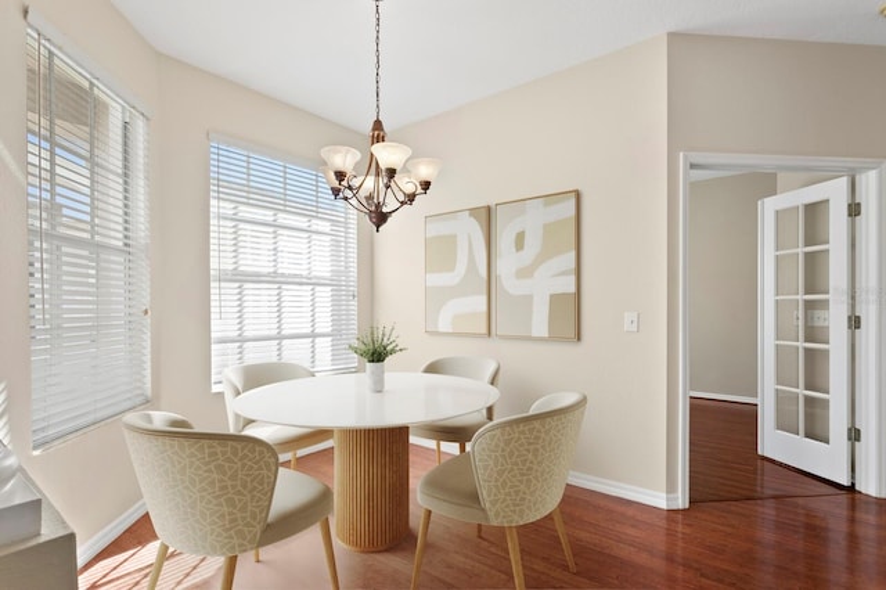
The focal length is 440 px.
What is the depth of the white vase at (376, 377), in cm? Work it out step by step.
Edge pixels: (375, 362), (375, 393)
Real size ≈ 15.9 cm
Size in pixels = 393 - 362 = 31 px
Distance from the camera = focal length · real size / size in pixels = 440 · 15.9 / 31 = 225.7 cm
